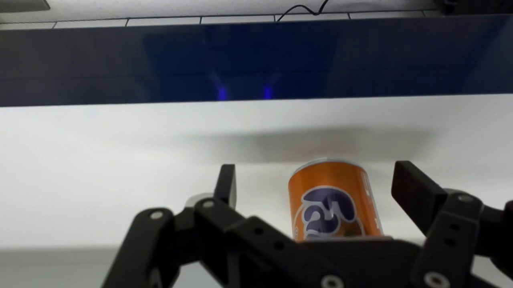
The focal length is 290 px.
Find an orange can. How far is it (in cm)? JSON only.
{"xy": [334, 212], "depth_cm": 17.8}
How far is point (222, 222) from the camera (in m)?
0.101
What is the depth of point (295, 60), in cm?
17.4
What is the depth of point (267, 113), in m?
0.164
